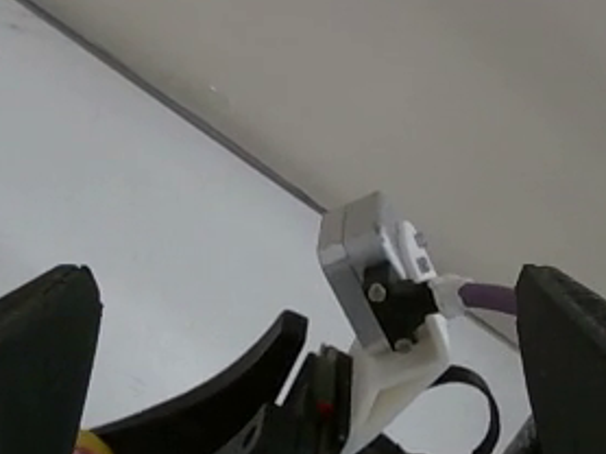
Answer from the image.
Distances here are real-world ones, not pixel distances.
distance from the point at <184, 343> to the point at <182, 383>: 32 mm.
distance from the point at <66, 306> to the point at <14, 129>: 527 mm.
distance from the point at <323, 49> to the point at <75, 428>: 624 mm.
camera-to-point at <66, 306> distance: 132 mm.
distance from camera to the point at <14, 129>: 623 mm.
